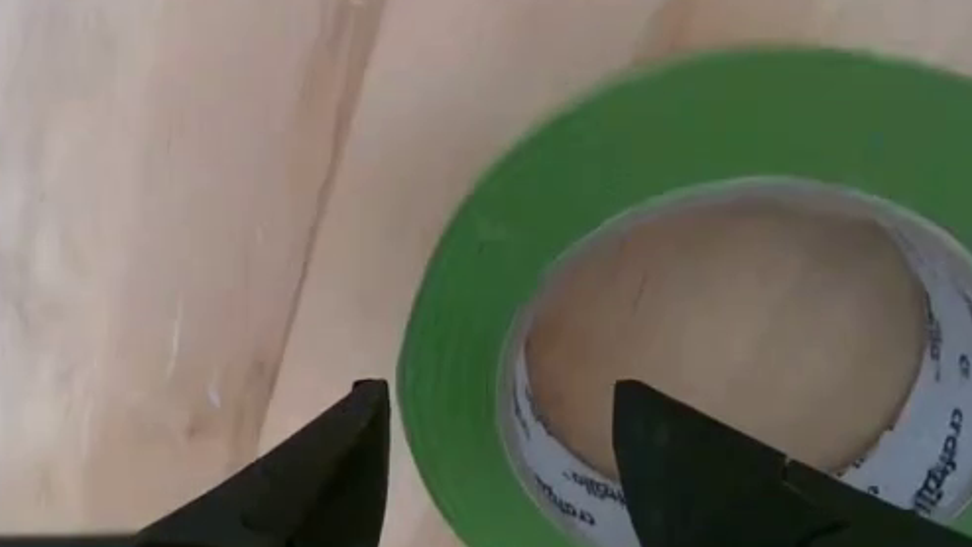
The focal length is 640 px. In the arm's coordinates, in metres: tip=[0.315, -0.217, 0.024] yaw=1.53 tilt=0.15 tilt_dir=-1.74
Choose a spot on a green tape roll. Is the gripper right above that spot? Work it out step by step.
Green tape roll: pixel (900, 130)
Spot straight below the gripper: (511, 382)
Error right in the image ≈ 0.056 m
Error up in the image ≈ 0.047 m
Image right, in the arm's axes = (cos(yaw), sin(yaw)) = (cos(1.53), sin(1.53)) = (0.041, 0.999)
Image up, in the arm's axes = (-sin(yaw), cos(yaw)) = (-0.999, 0.041)
Move = error right × image right + error up × image up = 0.056 × (0.041, 0.999) + 0.047 × (-0.999, 0.041) = (-0.045, 0.058) m
Target = tip + move = (0.315, -0.217) + (-0.045, 0.058) = (0.270, -0.159) m
Length of the move = √((-0.045)² + 0.058²) = 0.073 m
Lined up (within 0.02 m)? 0.073 ≥ 0.02, so no
